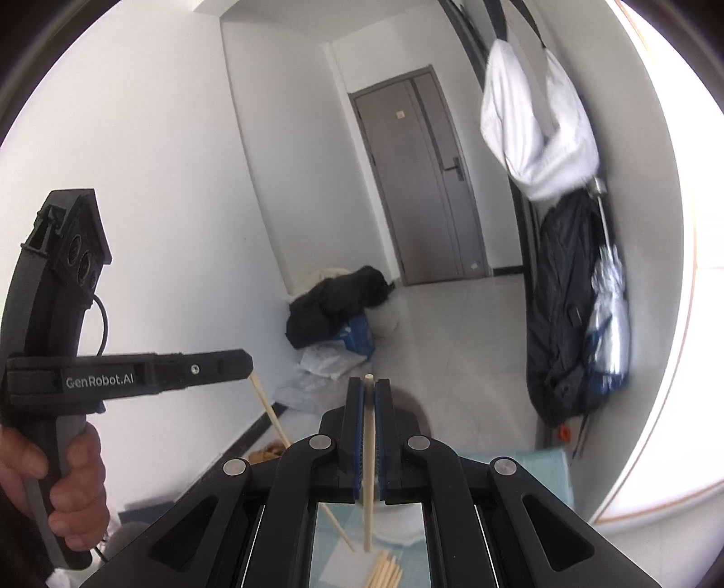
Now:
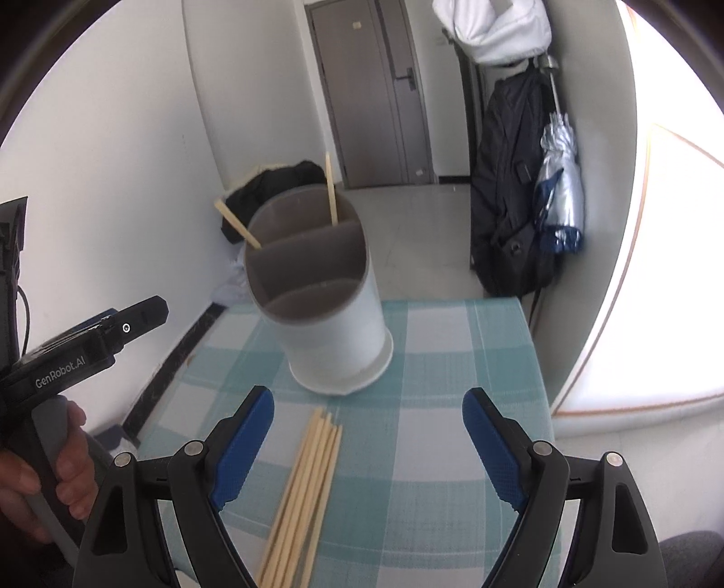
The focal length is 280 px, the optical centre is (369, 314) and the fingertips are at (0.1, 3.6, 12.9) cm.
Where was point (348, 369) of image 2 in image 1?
[410, 527]
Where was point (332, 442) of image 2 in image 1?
[394, 579]
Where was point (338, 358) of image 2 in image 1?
[401, 517]
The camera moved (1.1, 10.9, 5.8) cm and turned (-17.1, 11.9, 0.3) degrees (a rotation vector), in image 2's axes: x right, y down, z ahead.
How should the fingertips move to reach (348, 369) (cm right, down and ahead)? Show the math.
Match in image 1: (410, 527)
Lens distortion: too large to triangulate
Depth by eye ≈ 24.9 cm
Right of the camera = (x - centre x) * depth / focal length = (348 - 369) * 24.9 / 280 = -1.9 cm
Down from the camera = (y - centre y) * depth / focal length = (369 - 314) * 24.9 / 280 = 4.9 cm
From the fingertips = (right, down, depth) - fingertips = (-1.9, 4.9, 24.9) - (0.1, 3.6, 12.9) = (-2.0, 1.3, 12.0) cm
Between the fingers? no
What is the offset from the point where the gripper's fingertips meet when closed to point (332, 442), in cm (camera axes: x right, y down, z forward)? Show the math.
Match in image 1: (394, 579)
Lens distortion: too large to triangulate
Depth by eye ≈ 22.6 cm
Right of the camera ≈ -3.3 cm
Down from the camera ≈ 11.3 cm
From the fingertips = (right, down, depth) - fingertips = (-3.3, 11.3, 22.6) - (0.1, 3.6, 12.9) = (-3.4, 7.7, 9.7) cm
Between the fingers? no
